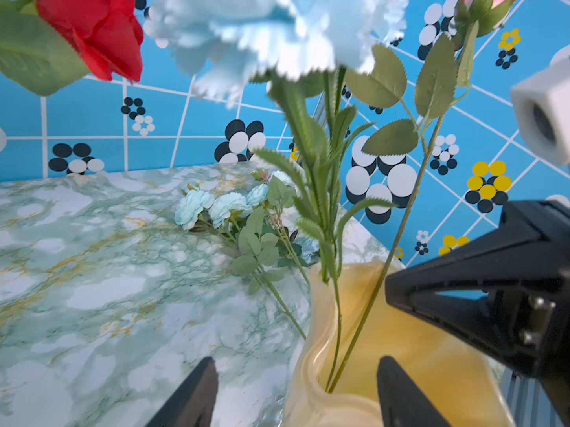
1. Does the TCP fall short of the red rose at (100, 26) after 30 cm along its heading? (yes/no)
no
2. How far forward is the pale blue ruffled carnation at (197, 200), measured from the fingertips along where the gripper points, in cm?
About 36.8 cm along the axis.
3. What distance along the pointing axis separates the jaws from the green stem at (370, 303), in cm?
I'd say 11.6 cm.
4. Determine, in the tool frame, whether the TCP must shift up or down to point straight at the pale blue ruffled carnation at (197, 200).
Shift down.
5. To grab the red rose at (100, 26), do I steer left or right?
For the red rose at (100, 26), it's left.
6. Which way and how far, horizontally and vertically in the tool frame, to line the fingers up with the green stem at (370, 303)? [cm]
Shift 6.9 cm to the right and 7.9 cm down.
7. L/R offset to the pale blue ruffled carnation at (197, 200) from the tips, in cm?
That's 16.7 cm to the left.
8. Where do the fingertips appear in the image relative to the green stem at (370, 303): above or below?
The fingertips appear below the green stem at (370, 303) in the image.
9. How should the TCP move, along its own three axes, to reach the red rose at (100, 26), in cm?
The TCP reaches the red rose at (100, 26) after a tool-frame translation of 11.3 cm to the left, 11.4 cm up and 12.3 cm forward.
